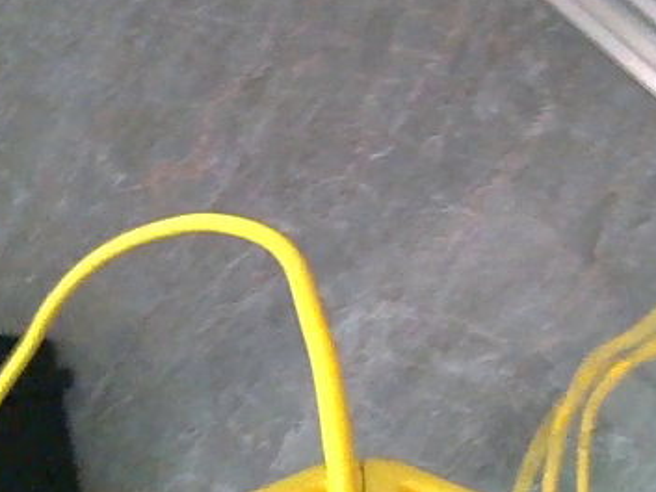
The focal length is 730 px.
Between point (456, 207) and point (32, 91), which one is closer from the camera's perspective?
point (456, 207)

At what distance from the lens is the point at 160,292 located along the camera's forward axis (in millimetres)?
383

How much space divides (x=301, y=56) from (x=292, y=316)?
13.7cm

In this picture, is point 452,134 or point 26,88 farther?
point 26,88

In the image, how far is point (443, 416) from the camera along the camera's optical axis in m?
0.330

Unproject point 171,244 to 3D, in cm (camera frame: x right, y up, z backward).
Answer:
(-8.1, 0.1, -38.6)

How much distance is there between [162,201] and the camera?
39.2 centimetres

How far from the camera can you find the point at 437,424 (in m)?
0.330

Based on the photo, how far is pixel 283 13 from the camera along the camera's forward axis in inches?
15.36

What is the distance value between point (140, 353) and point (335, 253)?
0.115 metres

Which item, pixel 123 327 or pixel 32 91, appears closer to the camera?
pixel 123 327

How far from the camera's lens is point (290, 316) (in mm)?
360

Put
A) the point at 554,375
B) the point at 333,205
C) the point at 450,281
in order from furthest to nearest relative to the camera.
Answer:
the point at 333,205
the point at 450,281
the point at 554,375

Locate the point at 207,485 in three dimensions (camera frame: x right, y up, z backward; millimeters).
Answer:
(-58, -116, -358)

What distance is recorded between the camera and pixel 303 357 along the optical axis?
35.4 cm

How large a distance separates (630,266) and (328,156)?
0.154m

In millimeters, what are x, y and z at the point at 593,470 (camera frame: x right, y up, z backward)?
(114, -96, -308)

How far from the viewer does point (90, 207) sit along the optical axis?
40.5 cm

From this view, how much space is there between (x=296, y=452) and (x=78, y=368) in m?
0.127

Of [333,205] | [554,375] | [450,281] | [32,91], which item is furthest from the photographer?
[32,91]

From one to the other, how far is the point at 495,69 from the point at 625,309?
0.130m

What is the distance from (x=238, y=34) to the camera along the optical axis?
1.298 feet

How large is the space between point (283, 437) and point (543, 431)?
0.397 ft
